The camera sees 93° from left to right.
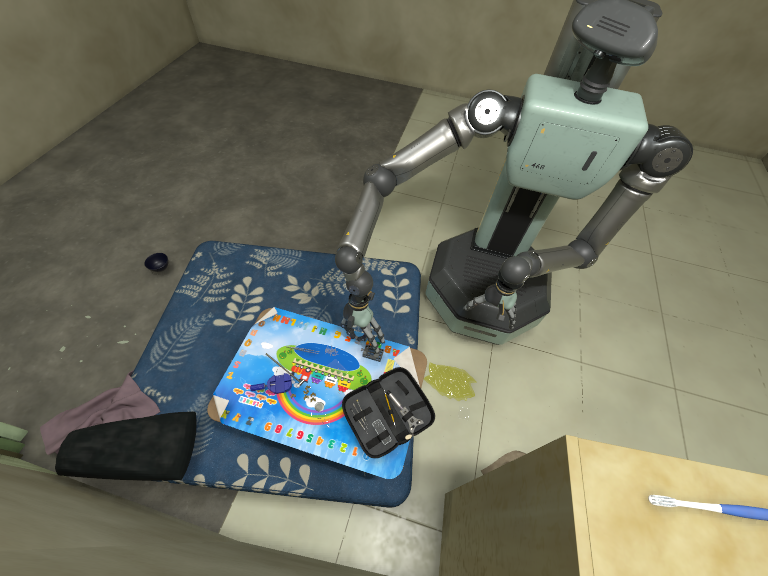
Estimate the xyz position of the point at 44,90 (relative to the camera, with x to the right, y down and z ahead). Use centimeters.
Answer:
(-197.5, -114.9, 211.2)

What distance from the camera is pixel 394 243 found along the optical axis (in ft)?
6.432

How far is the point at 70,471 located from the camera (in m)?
1.119

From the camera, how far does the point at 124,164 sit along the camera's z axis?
86.19 inches

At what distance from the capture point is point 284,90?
9.076ft

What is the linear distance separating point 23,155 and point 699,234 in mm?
3968

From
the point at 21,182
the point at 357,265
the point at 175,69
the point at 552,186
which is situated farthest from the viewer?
the point at 175,69

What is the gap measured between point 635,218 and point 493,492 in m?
2.068

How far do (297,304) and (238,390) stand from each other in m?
0.555

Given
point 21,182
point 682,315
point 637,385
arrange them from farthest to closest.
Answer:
point 21,182 → point 682,315 → point 637,385

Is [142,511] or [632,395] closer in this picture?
[142,511]

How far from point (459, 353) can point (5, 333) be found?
6.398 feet

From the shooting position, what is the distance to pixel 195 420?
1.260 meters

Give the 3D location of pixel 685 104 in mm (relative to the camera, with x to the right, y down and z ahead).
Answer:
(2067, -1258, 2489)

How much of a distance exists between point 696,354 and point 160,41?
13.055 ft

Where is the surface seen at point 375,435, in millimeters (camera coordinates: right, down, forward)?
(-25, 428, 1055)

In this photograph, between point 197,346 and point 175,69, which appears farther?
point 175,69

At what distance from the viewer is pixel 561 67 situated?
994 millimetres

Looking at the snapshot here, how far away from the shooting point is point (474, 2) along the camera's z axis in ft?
7.793

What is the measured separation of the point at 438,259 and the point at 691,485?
1.218 m

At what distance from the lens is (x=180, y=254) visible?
1834 millimetres

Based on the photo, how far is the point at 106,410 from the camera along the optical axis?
4.250 feet
